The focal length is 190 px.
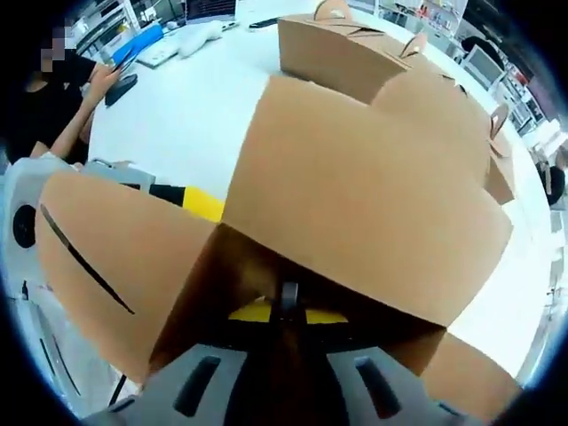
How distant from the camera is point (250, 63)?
0.209 meters

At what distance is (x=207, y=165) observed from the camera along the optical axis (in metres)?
0.156

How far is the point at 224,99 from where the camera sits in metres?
0.183

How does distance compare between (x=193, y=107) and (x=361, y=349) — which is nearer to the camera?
(x=361, y=349)

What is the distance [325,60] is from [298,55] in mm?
40

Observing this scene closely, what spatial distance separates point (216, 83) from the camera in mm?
195

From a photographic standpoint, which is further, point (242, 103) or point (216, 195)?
point (242, 103)

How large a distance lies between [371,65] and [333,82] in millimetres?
58

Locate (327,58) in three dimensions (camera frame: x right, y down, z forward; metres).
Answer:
(0.040, -0.158, 0.138)

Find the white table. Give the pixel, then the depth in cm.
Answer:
(177, 116), 18.0 cm

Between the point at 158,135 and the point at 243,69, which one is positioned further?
the point at 243,69

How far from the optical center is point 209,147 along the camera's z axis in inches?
6.38

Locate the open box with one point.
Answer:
(355, 195)

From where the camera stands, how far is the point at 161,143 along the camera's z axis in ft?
0.553

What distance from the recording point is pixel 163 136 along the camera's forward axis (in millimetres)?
171

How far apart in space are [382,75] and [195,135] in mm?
189

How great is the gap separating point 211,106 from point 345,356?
0.810 feet

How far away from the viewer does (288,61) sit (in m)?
0.178

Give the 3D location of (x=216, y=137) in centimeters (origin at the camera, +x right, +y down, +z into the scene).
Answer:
(-7.0, -7.6, 16.5)

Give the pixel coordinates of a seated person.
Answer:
[53, 98]
